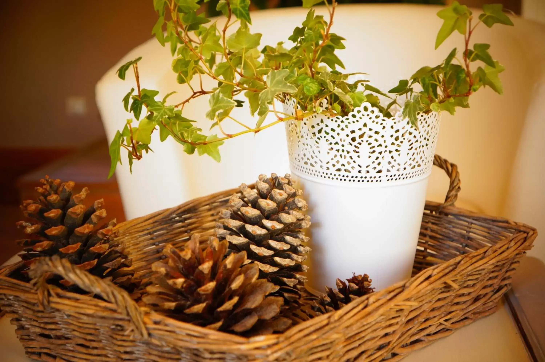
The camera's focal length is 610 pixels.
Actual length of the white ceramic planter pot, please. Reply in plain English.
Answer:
15.6 centimetres, roughly.
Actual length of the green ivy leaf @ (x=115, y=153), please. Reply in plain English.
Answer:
3.6 centimetres, roughly.
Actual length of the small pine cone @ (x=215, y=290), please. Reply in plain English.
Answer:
10.5 centimetres, roughly.
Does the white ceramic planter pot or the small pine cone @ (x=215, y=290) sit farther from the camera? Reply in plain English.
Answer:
That's the white ceramic planter pot.
